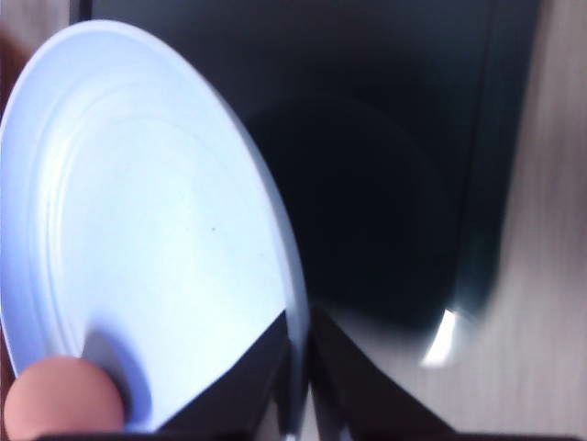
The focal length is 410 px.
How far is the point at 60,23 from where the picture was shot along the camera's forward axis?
28.1 centimetres

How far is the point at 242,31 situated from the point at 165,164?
74mm

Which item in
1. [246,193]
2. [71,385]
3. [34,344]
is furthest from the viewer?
[34,344]

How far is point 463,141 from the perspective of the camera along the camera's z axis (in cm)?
14.0

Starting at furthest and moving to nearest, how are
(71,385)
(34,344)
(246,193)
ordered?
(34,344) > (71,385) > (246,193)

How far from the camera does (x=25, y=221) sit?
0.688ft

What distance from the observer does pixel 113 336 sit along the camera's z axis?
0.628 feet

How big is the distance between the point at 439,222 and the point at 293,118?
0.07 m

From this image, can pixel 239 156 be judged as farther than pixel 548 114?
No

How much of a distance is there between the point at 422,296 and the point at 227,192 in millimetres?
79

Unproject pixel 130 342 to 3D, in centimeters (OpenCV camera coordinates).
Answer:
(-7.5, 5.4, 18.4)

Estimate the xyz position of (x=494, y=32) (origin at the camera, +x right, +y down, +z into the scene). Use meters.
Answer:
(0.060, -0.058, 0.130)

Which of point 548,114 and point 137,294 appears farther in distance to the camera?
point 137,294

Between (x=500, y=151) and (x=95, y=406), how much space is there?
0.622 ft

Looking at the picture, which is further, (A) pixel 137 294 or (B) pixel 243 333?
(A) pixel 137 294

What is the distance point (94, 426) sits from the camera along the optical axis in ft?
0.58

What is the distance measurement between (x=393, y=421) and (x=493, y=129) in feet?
0.33

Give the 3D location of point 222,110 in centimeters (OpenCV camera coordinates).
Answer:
(-1.9, -2.6, 9.8)

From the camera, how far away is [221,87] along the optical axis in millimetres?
195

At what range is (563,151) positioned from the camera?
129 millimetres

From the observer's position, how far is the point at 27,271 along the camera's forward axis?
0.21m

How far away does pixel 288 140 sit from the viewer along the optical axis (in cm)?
17.7

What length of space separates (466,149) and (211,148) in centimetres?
8.5
